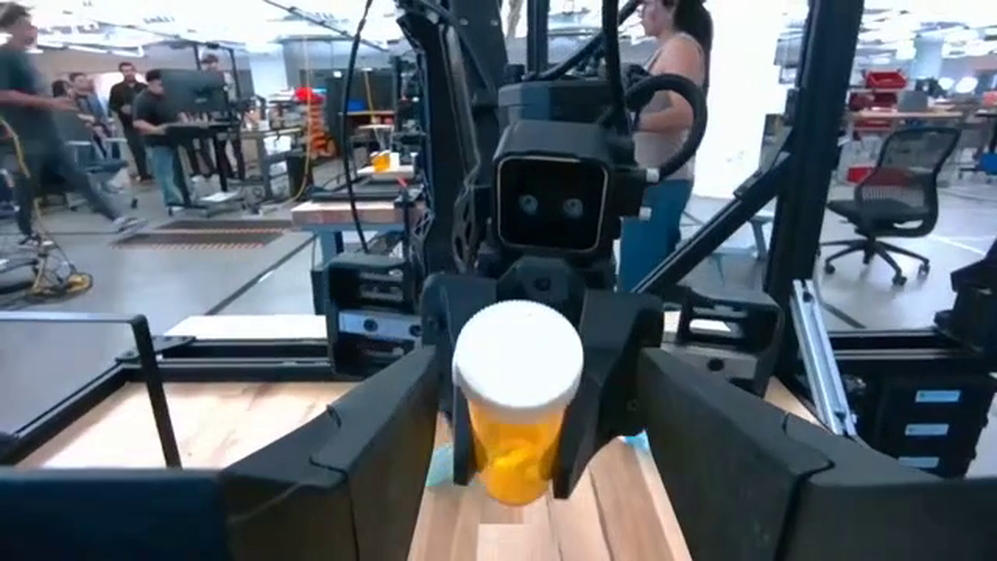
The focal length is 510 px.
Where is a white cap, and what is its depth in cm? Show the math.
Location: (517, 349)
Opposite edges: (493, 412), (545, 306)
Size in pixels = sqrt((545 - 493)**2 + (412 - 306)**2) = 118 px
True size ~ 2.5 cm
Distance = focal length * true size / size in pixels = 510 * 2.5 / 118 = 10.8 cm
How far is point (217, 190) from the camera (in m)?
5.196
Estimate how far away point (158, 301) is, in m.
2.954
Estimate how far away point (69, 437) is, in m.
0.469
